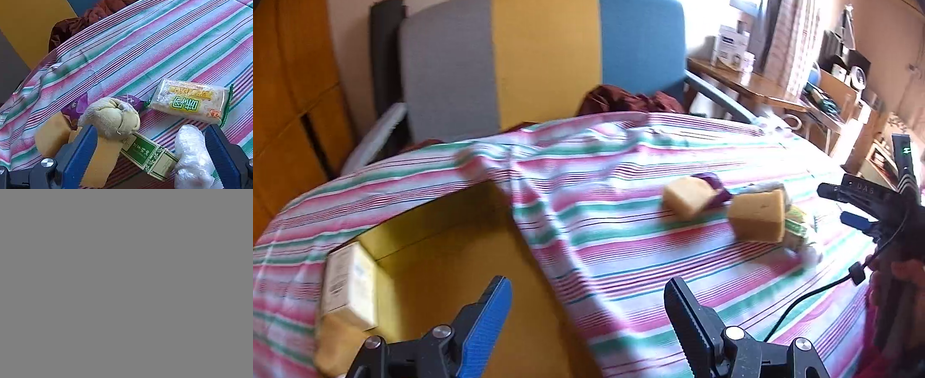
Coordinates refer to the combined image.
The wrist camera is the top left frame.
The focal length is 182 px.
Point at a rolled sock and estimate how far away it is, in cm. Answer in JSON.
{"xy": [114, 115], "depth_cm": 17.6}
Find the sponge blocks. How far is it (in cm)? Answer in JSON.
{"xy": [98, 162], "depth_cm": 16.2}
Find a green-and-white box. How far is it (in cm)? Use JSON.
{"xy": [151, 155], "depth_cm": 16.6}
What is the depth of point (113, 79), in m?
0.317
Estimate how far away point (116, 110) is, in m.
0.180
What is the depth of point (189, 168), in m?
0.153
